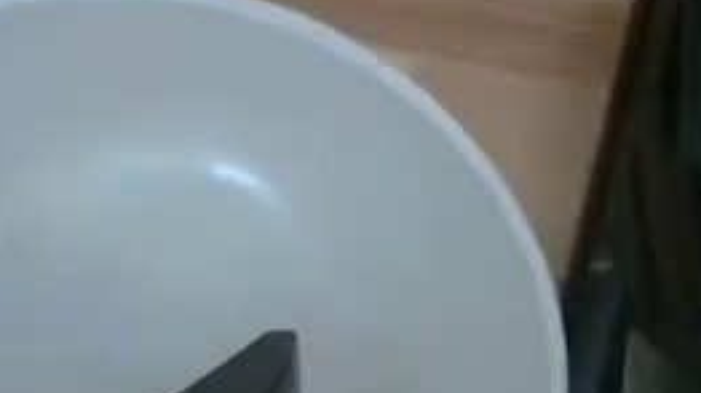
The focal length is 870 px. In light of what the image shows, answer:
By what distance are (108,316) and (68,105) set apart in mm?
54

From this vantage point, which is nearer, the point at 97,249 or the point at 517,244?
the point at 517,244

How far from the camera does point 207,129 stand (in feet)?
0.631

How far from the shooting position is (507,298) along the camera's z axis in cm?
15.8

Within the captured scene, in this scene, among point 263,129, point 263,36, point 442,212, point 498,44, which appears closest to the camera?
point 263,36

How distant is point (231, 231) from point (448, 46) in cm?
6.8

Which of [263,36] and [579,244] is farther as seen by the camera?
[579,244]

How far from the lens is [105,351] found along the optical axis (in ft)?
0.678

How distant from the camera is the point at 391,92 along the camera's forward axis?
141mm

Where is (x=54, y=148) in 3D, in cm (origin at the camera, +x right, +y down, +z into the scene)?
(-6.3, -1.0, 18.7)

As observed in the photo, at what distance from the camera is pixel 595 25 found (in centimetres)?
21.4

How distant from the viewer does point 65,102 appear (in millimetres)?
176

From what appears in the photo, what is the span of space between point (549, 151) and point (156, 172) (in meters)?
0.097

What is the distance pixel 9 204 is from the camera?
0.625ft

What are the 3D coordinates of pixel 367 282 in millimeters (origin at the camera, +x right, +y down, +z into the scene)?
(4, 19, 197)

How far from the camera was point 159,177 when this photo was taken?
0.649 ft

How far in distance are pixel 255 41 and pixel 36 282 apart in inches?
3.46
